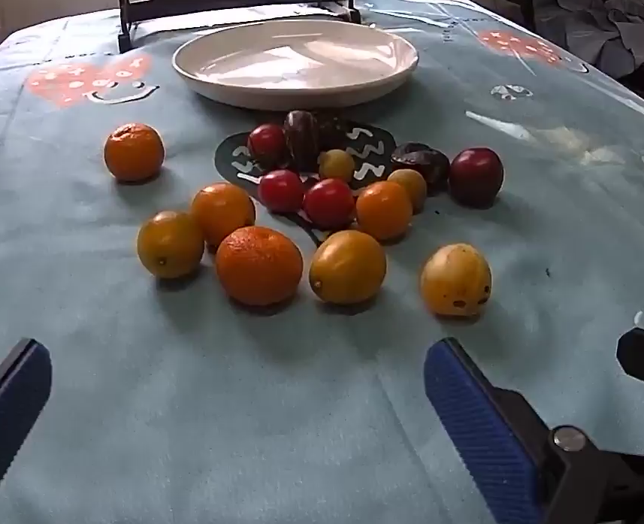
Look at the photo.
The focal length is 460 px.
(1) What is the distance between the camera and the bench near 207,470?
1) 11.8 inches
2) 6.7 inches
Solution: 2
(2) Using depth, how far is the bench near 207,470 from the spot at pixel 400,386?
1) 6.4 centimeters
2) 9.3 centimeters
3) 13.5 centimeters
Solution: 2
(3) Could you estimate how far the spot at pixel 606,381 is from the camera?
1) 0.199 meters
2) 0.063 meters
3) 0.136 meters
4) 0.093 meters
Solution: 1
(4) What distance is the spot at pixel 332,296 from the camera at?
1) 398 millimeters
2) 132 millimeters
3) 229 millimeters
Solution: 3
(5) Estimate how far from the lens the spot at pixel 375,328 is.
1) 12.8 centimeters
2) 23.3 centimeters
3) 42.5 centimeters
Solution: 2
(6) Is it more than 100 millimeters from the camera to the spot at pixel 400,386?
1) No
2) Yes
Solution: 2
